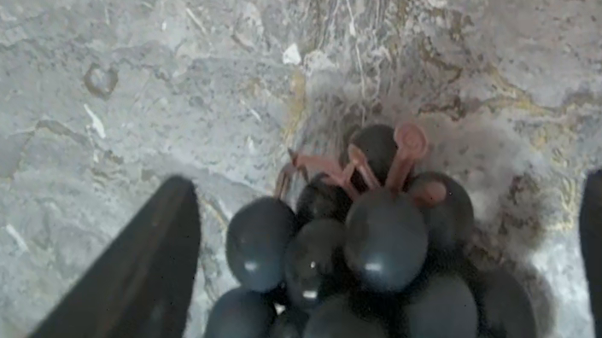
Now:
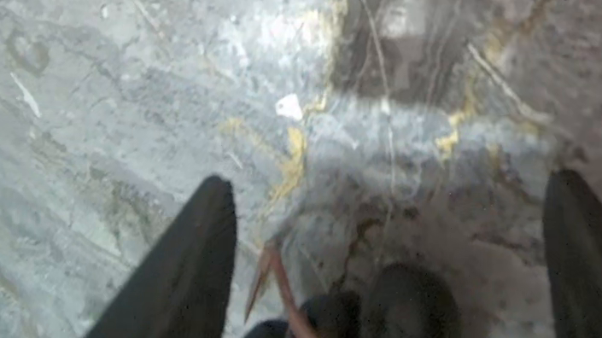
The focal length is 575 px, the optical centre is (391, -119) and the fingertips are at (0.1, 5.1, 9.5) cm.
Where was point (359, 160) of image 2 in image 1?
[340, 79]
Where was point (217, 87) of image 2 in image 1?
[242, 57]
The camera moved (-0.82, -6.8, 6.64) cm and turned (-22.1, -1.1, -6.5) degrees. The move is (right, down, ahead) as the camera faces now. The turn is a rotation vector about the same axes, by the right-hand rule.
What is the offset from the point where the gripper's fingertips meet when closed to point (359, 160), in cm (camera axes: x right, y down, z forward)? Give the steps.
Match in image 1: (340, 79)
Lens distortion: small
Corrected for the turn = (340, 79) rotated by (22.1, 1.1, 6.5) degrees = (345, -156)
Disparity in y = -156 - 160 = -316 px
Pixels from centre = -156 - (-119) = -37 px
Depth = (focal length * move down - pixels from centre * move ahead) / disparity = (575 * (-6.8) - (-37) * 6.64) / (-316) = (-3910 - (-245.68)) / (-316) = -3664.32 / (-316) = 11.6 cm
Right of the camera ~ -0.6 cm
Down from the camera ~ 5.3 cm
Offset = (right, down, depth) - fingertips = (-0.6, 5.3, 11.6) - (0.1, 5.1, 9.5) = (-0.7, 0.2, 2.1) cm
Between the fingers? no
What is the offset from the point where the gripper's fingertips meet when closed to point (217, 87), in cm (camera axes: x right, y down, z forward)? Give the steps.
Match in image 1: (242, 57)
Lens distortion: small
Corrected for the turn = (242, 57) rotated by (22.1, 1.1, 6.5) degrees = (253, -186)
Disparity in y = -186 - 87 = -273 px
Pixels from centre = -186 - (-119) = -67 px
Depth = (focal length * move down - pixels from centre * move ahead) / disparity = (575 * (-6.8) - (-67) * 6.64) / (-273) = (-3910 - (-444.88)) / (-273) = -3465.12 / (-273) = 12.7 cm
Right of the camera ~ -3.8 cm
Down from the camera ~ 4.2 cm
Offset = (right, down, depth) - fingertips = (-3.8, 4.2, 12.7) - (0.1, 5.1, 9.5) = (-3.9, -0.9, 3.2) cm
Between the fingers? no
